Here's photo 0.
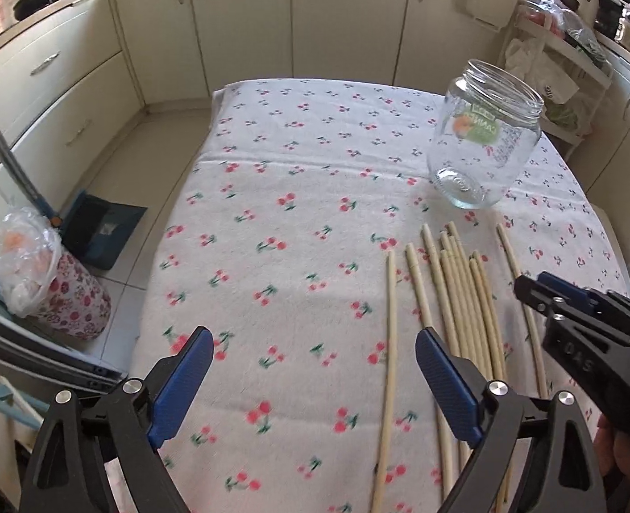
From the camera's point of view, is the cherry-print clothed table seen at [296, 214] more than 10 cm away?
Yes.
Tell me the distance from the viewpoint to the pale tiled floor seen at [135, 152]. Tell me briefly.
Around 91.5 cm.
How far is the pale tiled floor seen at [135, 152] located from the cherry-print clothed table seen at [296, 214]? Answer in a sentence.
They're about 109.9 cm apart.
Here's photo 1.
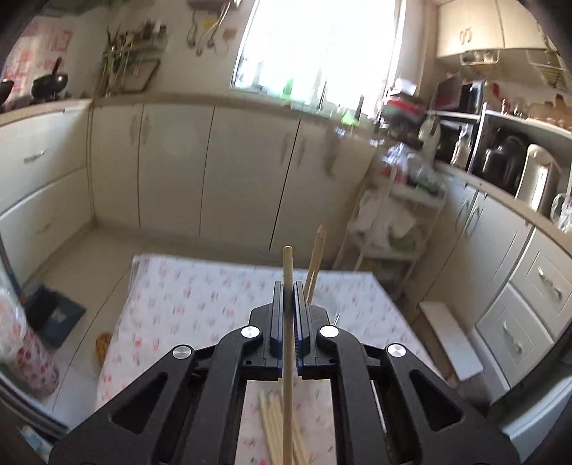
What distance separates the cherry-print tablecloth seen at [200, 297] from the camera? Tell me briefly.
About 34.2 cm.
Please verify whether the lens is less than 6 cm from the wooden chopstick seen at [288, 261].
No.
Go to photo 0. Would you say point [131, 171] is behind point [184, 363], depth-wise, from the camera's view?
Yes.
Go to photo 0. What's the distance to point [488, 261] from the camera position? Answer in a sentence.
Point [488, 261] sits about 19.3 cm away.
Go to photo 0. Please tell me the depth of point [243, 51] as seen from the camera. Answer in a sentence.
Its depth is about 79.3 cm.
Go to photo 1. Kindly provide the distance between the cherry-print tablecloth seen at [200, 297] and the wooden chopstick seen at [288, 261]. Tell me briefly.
Around 26.0 cm.
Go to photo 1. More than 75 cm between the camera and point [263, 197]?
Yes.
